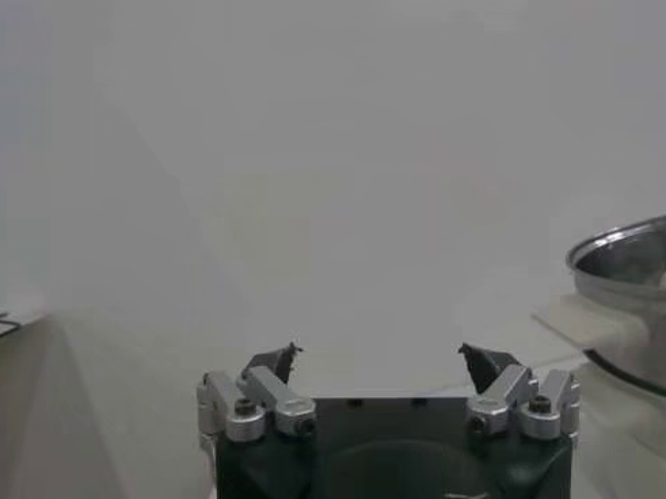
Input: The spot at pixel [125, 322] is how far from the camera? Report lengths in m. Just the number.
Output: 0.688
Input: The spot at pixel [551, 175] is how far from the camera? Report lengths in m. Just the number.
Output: 0.614
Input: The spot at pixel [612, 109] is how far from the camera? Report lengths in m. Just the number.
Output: 0.592
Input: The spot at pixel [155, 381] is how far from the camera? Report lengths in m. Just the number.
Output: 0.705
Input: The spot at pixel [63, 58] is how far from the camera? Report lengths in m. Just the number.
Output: 0.619
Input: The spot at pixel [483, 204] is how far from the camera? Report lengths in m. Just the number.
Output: 0.627
